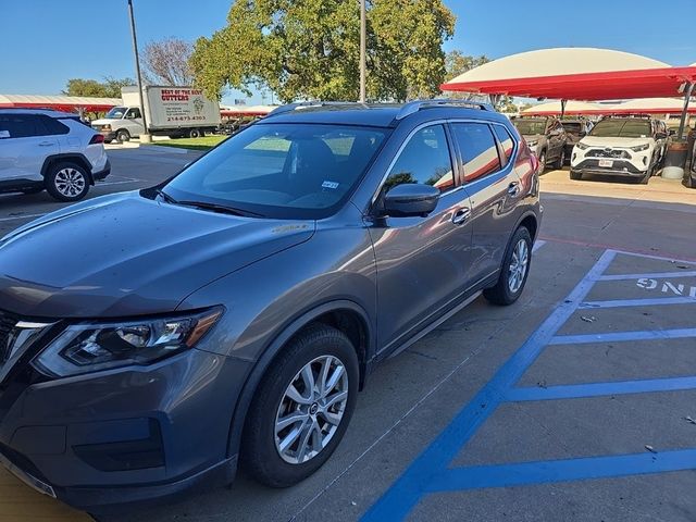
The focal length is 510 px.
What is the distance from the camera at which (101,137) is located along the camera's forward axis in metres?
10.1

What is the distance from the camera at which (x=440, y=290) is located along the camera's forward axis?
3.37 m

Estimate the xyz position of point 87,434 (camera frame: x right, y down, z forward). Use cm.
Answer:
(-90, 60, 177)

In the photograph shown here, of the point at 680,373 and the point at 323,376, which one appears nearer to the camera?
the point at 323,376

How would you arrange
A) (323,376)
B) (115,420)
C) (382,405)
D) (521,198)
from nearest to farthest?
(115,420)
(323,376)
(382,405)
(521,198)

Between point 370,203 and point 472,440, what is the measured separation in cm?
144

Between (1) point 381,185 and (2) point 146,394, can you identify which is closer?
(2) point 146,394

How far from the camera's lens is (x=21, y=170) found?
29.3 feet

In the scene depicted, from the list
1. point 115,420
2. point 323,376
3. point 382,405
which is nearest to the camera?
point 115,420

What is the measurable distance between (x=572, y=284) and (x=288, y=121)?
367 cm

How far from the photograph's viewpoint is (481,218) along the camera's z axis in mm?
3771

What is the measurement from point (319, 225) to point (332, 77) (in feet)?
90.5

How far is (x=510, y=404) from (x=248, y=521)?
1.76 meters

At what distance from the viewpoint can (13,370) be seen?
1833mm

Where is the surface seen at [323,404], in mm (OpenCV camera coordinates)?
(-119, 693, 2479)

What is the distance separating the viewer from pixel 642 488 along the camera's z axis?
8.21 ft

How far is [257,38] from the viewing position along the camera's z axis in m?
27.2

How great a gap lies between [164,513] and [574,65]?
73.7ft

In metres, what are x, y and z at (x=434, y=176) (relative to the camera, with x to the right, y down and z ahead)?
(0.56, -0.55, 3.33)

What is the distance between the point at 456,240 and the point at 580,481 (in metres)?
1.57

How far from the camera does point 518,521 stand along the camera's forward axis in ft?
7.53

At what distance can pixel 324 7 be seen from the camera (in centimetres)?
2648

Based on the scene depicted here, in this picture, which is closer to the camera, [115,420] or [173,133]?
[115,420]
